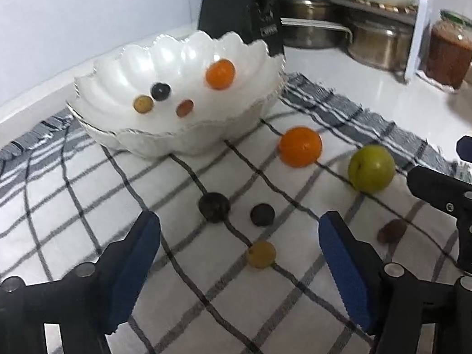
<question>Tell me the distance from the camera to the white scalloped bowl. Use cm. Answer in JSON.</question>
<answer>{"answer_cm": 35.6}</answer>
<question>Measure the width of the orange fruit at x=301, y=146 from the image. Use cm. Answer in JSON.</question>
<answer>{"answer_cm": 4.7}</answer>
<question>Tell me which of the checked cloth and the orange fruit at x=301, y=146 is more distant from the lens. Answer in JSON.</question>
<answer>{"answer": "orange fruit"}</answer>
